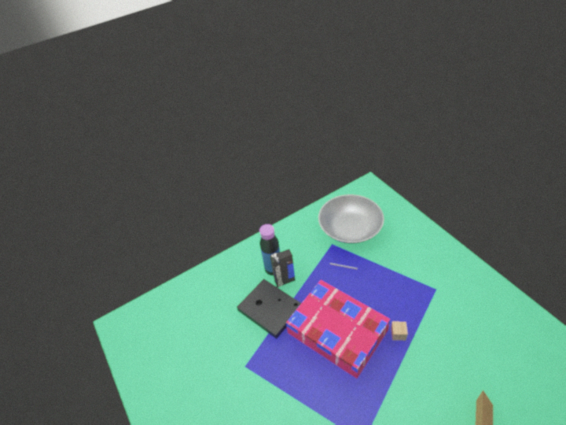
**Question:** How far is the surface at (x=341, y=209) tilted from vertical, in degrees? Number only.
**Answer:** 55

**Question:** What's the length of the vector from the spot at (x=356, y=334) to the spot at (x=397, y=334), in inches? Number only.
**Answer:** 3.2

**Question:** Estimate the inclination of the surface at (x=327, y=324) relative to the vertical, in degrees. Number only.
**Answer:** 90

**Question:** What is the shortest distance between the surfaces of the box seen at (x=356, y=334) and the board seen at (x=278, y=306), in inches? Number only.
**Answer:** 0.3

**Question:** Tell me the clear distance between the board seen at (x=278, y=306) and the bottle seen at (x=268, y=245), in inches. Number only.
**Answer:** 0.9

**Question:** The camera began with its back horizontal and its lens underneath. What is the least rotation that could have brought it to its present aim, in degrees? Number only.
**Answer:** 43

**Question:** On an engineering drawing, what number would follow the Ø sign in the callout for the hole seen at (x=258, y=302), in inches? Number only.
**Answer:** 0.6

